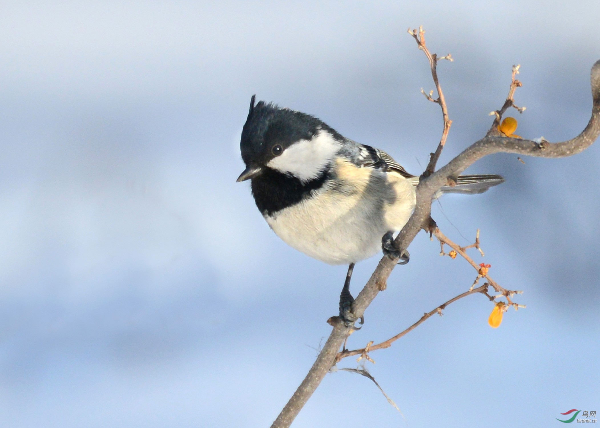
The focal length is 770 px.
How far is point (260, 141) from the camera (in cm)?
27.3
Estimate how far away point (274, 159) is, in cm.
27.7
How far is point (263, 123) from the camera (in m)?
0.274
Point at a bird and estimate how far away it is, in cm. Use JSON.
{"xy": [330, 189], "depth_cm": 28.0}
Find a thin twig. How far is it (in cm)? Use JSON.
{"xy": [410, 328], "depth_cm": 24.2}
